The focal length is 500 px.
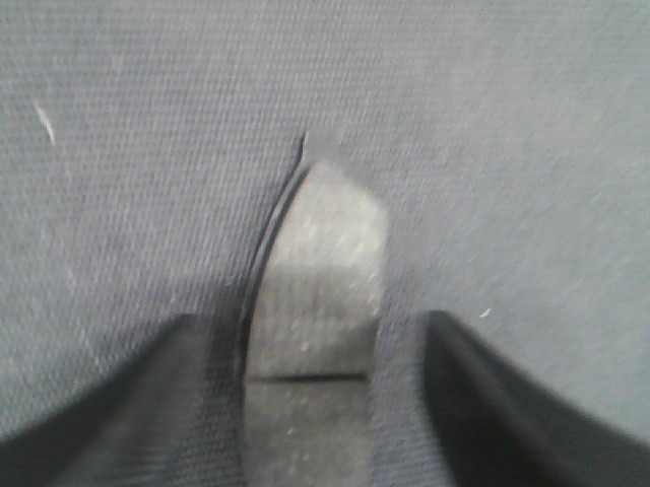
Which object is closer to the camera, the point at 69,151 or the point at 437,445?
the point at 437,445

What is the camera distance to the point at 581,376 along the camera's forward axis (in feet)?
0.536

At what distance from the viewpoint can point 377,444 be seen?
0.485 ft

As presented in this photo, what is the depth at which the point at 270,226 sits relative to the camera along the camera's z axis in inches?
5.32

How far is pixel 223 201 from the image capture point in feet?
0.450

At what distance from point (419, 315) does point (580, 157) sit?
7.2 cm

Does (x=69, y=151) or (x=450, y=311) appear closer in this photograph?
(x=69, y=151)

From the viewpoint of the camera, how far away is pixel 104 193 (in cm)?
13.1

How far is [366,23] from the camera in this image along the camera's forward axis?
0.144 meters

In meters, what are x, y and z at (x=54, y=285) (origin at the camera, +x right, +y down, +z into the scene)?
(-0.066, 0.016, 0.129)

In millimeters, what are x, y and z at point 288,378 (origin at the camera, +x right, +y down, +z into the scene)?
(-6, 40, 127)

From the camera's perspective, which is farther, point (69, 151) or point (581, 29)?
point (581, 29)

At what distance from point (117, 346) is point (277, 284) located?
0.046 meters

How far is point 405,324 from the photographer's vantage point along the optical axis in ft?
0.491

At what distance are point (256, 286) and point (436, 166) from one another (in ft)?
0.213

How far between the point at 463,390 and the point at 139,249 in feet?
0.287

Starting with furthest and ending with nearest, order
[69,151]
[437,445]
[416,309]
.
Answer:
[416,309] > [69,151] > [437,445]

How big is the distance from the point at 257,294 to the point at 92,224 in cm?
4.7

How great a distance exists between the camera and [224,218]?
0.137m

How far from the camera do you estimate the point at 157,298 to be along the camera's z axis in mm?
135

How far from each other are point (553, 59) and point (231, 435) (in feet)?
0.485

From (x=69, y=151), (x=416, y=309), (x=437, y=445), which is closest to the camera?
(x=437, y=445)

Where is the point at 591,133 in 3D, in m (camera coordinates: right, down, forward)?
(0.089, -0.028, 0.161)
